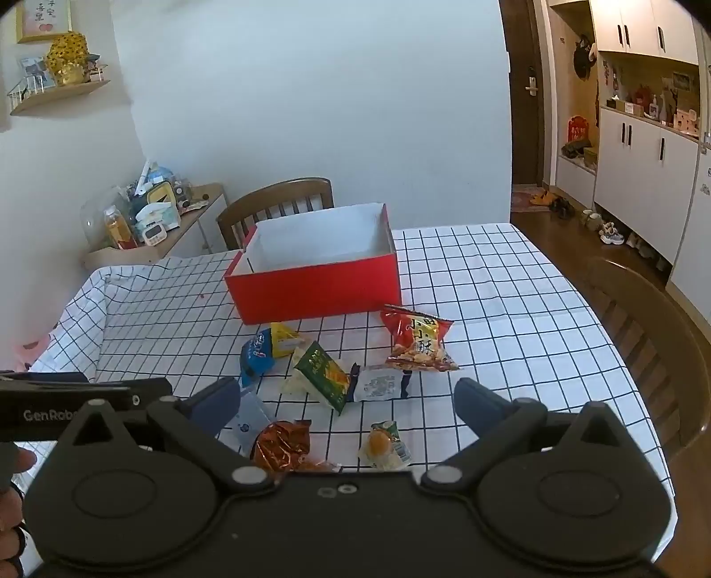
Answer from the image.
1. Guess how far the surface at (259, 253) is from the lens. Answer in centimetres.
67.3
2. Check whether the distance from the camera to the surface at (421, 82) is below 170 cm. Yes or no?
Yes
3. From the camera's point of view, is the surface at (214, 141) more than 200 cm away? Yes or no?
No
